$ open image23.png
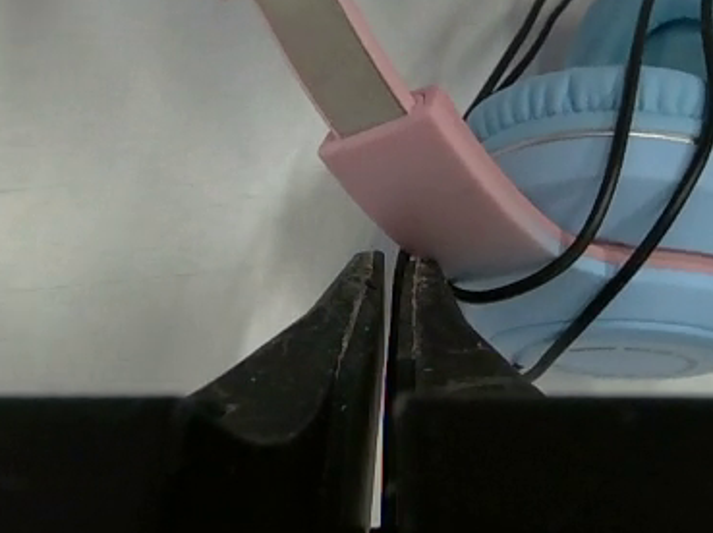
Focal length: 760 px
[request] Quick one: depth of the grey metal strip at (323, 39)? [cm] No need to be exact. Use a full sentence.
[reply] The picture puts the grey metal strip at (323, 39) at a depth of 12 centimetres.
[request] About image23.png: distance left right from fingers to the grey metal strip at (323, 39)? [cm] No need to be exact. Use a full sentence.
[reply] For the fingers to line up with the grey metal strip at (323, 39), the hand should shift 1 centimetre left.
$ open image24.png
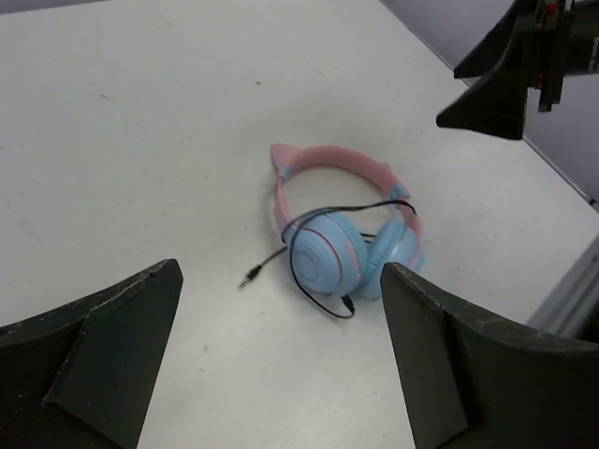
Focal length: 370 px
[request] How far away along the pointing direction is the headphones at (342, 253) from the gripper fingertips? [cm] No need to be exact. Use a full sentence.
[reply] In the gripper's forward direction, the gap from the tips to the headphones at (342, 253) measures 12 centimetres.
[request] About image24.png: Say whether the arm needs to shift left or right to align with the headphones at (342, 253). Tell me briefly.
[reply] The headphones at (342, 253) are positioned to the gripper's right.
